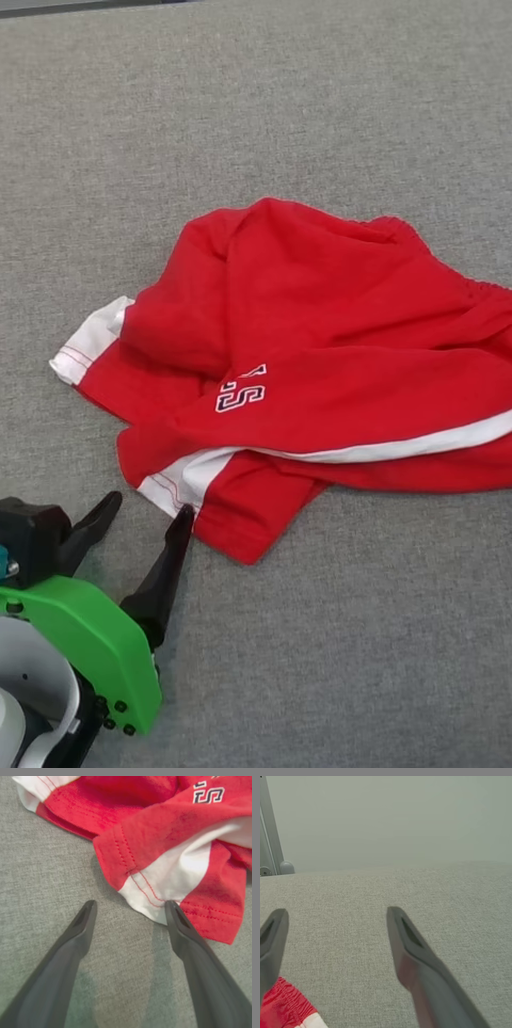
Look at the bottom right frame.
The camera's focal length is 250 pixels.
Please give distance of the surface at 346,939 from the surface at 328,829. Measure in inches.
18.2
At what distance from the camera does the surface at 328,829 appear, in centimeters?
63.8
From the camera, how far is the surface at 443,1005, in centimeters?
7.1
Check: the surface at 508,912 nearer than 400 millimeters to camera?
Yes.
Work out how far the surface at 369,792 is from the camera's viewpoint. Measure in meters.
0.604
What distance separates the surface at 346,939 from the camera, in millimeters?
252
